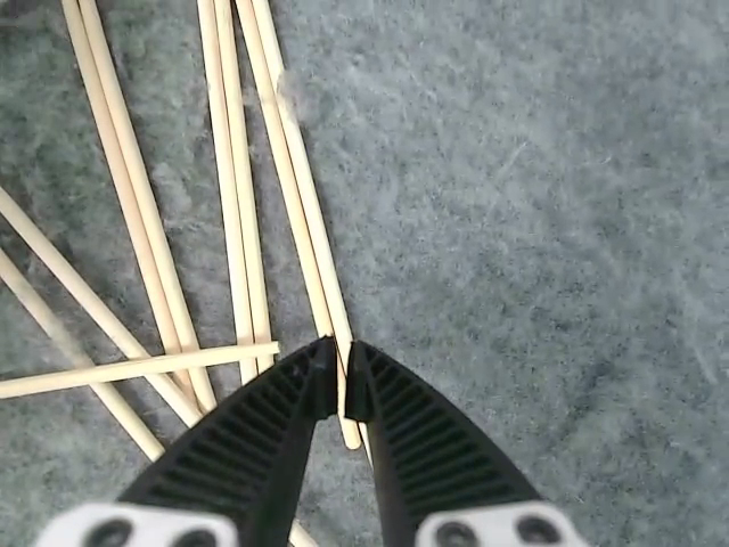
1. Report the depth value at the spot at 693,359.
19.3 centimetres.
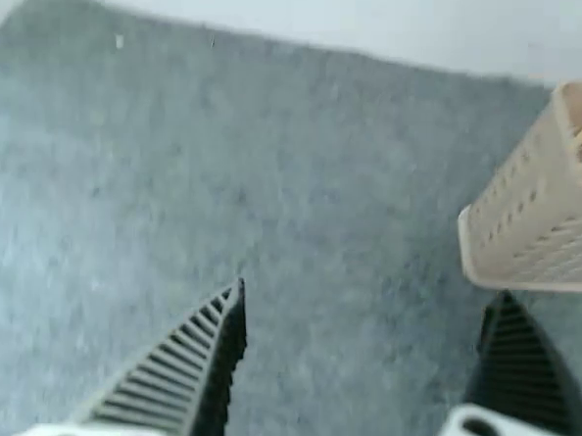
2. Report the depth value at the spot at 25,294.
33.9 centimetres.
